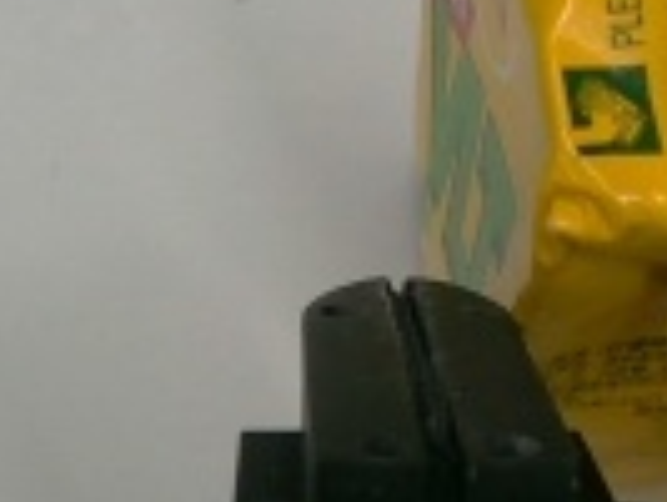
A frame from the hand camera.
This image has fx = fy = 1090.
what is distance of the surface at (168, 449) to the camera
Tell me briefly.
Approximately 7.1 in.
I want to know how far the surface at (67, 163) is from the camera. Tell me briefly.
8.0 in or so.
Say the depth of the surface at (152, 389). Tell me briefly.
About 7.2 in from the camera.
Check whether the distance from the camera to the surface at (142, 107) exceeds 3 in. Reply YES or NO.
YES
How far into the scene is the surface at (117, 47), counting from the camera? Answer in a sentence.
It's roughly 8.2 in from the lens.
